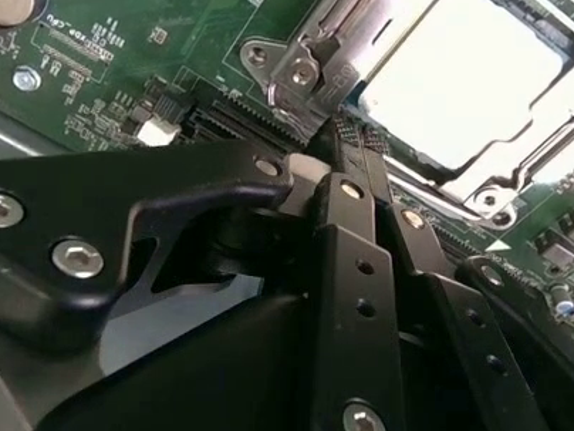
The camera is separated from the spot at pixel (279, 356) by 0.077 metres.
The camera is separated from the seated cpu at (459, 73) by 0.144 metres.
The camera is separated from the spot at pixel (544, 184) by 0.172 metres.
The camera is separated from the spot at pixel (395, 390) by 0.071 metres.
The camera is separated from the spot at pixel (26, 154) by 0.175 metres.
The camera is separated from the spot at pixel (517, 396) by 0.079 metres.
